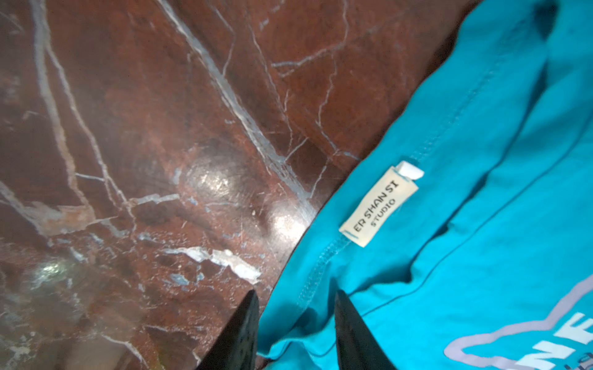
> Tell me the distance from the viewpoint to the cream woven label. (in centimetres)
10 cm
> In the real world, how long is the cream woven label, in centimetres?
4 cm
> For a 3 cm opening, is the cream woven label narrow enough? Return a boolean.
true
